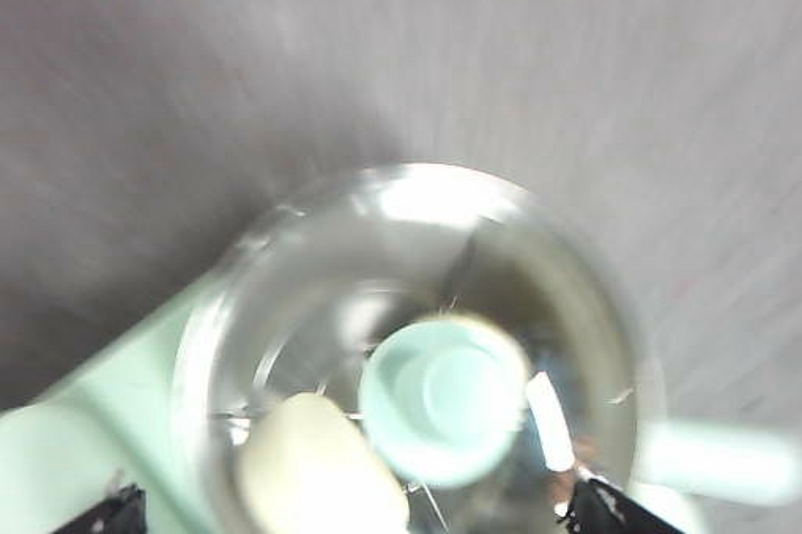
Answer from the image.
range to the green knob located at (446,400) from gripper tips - 6.8 centimeters
